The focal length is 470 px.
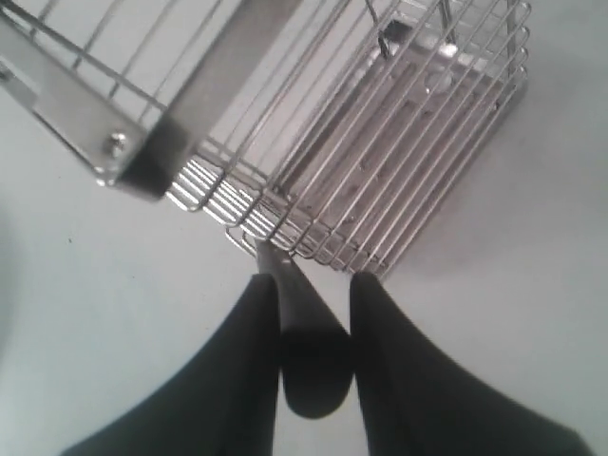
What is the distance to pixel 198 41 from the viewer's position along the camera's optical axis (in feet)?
1.378

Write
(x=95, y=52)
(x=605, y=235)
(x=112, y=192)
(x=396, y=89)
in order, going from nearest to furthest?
(x=605, y=235), (x=396, y=89), (x=112, y=192), (x=95, y=52)

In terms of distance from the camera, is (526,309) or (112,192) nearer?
(526,309)

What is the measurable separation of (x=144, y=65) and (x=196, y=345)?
0.854ft

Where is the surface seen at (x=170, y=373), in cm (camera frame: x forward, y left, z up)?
(32.5, 9.1, -11.5)

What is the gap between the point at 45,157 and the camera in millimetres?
438

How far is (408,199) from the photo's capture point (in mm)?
304

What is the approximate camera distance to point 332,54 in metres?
0.363

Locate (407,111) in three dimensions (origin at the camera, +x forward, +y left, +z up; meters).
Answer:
(0.325, -0.072, 0.066)

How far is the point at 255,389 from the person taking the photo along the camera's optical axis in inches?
2.82

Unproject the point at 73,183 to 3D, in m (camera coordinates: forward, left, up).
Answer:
(0.415, 0.201, 0.021)

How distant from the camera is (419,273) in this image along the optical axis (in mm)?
291

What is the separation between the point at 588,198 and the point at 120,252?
0.328 m

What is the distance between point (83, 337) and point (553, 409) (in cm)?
31.7

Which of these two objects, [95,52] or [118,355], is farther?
[95,52]

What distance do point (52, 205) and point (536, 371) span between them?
1.281ft

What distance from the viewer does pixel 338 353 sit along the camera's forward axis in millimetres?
81

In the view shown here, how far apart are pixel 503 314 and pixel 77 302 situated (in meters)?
0.309

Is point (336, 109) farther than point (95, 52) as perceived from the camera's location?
No

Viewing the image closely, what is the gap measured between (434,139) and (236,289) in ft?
0.557

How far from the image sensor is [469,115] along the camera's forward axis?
30.5 cm

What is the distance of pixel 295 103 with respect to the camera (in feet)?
1.187

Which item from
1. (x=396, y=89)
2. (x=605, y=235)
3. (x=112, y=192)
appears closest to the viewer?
(x=605, y=235)
